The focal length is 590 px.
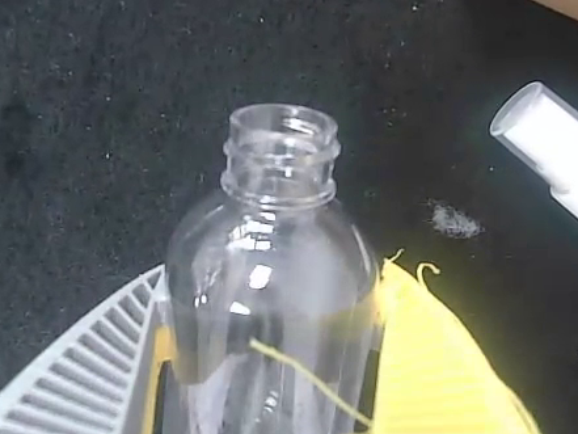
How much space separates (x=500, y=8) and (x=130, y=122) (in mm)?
102

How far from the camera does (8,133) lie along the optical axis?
0.157 meters

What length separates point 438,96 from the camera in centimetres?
16.1

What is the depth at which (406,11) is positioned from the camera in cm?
15.6

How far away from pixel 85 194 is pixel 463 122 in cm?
10.5

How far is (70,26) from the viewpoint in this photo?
153mm

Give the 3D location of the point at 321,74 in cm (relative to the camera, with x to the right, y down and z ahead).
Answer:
(0.9, -3.8, 15.8)

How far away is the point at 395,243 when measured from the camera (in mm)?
168

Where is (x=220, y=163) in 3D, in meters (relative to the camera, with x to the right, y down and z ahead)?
(-0.019, -0.015, 0.161)

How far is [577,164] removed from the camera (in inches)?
5.99

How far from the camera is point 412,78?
0.524 feet

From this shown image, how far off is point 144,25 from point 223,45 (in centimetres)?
2.1

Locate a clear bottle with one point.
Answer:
(273,273)

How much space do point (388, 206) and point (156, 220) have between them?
6.4cm

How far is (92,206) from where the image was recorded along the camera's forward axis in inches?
6.37
